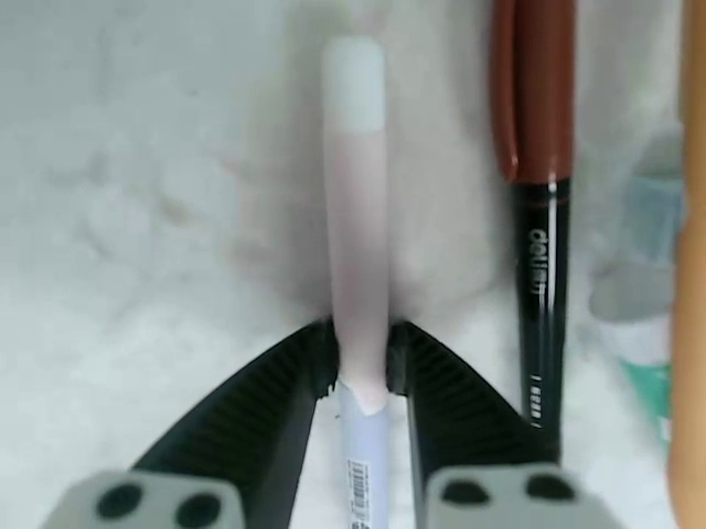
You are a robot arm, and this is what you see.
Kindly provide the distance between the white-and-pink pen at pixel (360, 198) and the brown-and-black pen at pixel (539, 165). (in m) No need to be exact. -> 0.04 m
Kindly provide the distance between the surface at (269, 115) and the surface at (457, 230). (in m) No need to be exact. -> 0.06 m
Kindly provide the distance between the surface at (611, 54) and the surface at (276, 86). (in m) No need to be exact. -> 0.08 m
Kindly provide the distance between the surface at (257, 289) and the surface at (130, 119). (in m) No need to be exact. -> 0.05 m
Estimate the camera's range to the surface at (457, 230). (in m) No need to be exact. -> 0.13 m
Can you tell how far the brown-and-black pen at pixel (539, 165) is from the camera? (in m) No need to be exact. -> 0.12 m
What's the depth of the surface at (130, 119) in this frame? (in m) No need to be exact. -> 0.11 m
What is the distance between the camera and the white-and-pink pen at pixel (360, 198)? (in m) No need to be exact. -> 0.12 m
